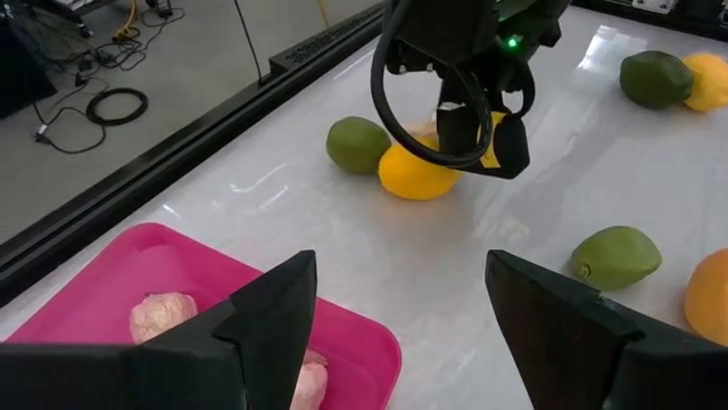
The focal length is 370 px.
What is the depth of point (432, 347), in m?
0.249
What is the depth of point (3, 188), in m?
1.444
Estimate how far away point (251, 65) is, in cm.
200.3
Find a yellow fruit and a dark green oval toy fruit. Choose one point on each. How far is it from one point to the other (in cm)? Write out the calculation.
Yellow fruit: pixel (706, 64), depth ~ 39.3 cm
Dark green oval toy fruit: pixel (655, 75), depth ~ 39.0 cm
Difference across the image ~ 5.7 cm
Depth difference = 39.3 - 39.0 = 0.3 cm
Straight-line distance = sqrt(difference across the image**2 + depth difference**2) = sqrt(5.7**2 + 0.3**2) = 5.7 cm
